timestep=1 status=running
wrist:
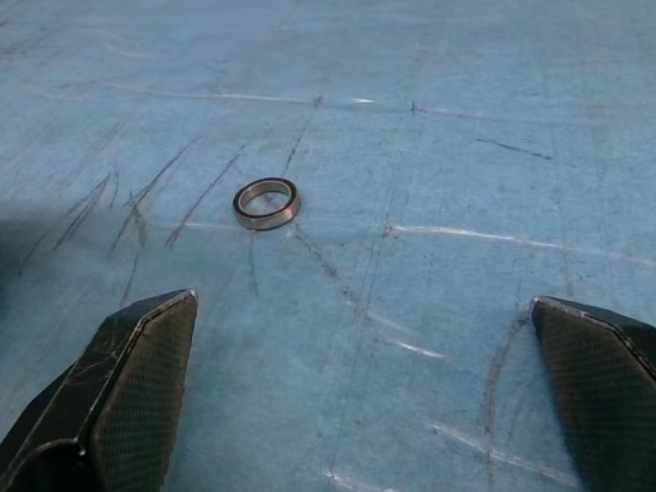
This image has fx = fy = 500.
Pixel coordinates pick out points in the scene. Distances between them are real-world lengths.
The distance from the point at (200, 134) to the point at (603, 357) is 15.2 cm.
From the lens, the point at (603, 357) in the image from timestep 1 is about 7.9 cm away.
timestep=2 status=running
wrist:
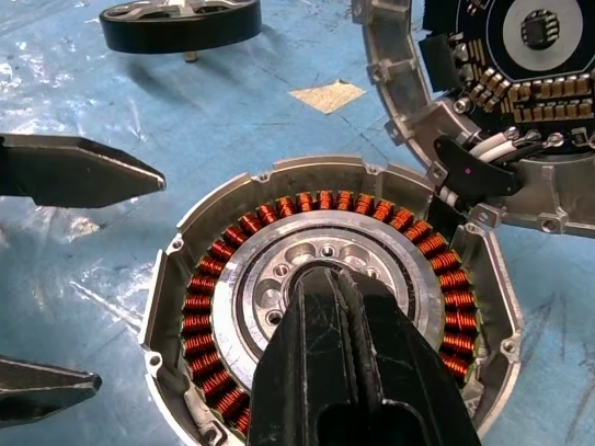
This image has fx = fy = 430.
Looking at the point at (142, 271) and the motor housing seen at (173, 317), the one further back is the point at (142, 271).
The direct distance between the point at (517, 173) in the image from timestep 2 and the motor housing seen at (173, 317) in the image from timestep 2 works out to 9.5 cm.
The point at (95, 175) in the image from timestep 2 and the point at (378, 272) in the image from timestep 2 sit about 10.4 cm from each other.
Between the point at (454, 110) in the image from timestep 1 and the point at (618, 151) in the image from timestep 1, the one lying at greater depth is the point at (454, 110) in the image from timestep 1.
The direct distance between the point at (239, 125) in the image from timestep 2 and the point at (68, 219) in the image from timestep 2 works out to 8.5 cm.
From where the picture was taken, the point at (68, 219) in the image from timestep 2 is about 17.5 cm away.
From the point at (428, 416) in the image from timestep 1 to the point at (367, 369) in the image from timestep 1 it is 1.6 cm.
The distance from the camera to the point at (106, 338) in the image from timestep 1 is 7.2 cm.
